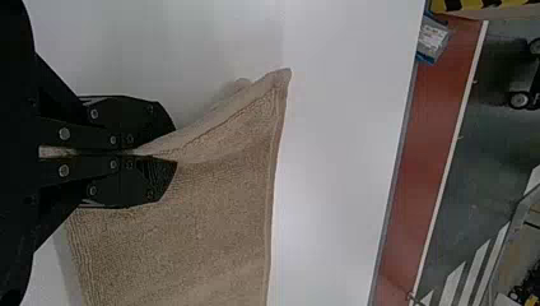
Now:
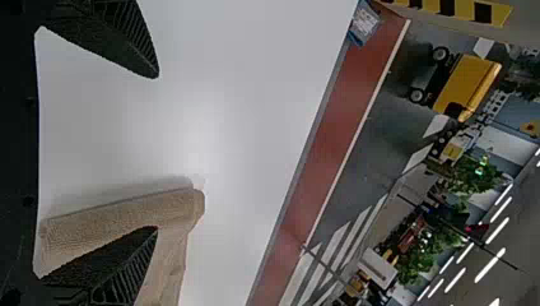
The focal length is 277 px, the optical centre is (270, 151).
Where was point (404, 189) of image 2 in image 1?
[532, 214]
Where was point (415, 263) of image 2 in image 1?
out of view
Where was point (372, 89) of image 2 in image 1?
[458, 105]
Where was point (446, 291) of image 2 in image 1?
out of view
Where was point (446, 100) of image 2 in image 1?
out of view
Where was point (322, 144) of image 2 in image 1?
[410, 176]
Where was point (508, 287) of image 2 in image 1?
out of view
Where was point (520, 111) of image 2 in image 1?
out of view
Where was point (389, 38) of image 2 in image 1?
[465, 47]
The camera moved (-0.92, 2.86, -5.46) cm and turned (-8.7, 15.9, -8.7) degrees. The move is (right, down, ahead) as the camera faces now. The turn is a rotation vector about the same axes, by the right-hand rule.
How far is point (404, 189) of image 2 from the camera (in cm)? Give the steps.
Match in image 1: (532, 214)
Lens distortion: small
Without the rotation = (532, 214) rotated by (8.7, -15.9, 8.7) degrees = (403, 190)
Parallax in x = 403 - 404 = -1 px, too small to triangulate
Estimated depth ≈ 674.8 cm
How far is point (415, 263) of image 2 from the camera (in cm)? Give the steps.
Match in image 1: out of view, so can't triangulate
Estimated depth ≈ 826.3 cm
